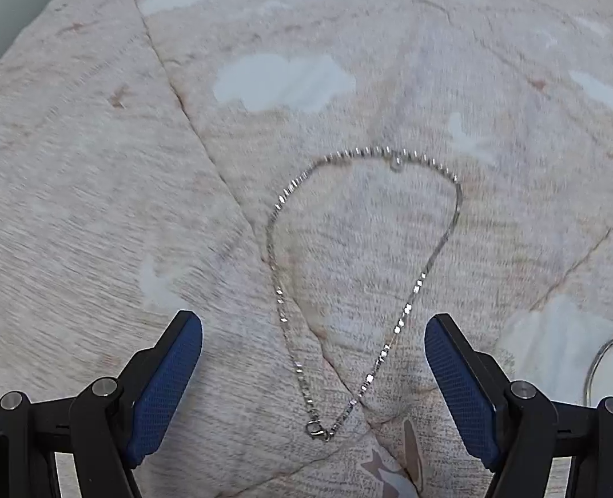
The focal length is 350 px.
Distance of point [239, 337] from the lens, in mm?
It's 146 millimeters away.
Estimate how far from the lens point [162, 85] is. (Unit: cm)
I'd say 24.0 centimeters.
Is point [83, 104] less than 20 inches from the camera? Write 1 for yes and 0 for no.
1
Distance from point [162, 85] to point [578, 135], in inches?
Best guess: 13.5 inches.
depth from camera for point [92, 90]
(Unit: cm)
Roughly 24.3 centimeters from the viewpoint.
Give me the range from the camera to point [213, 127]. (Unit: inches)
Somewhere near 8.4 inches.
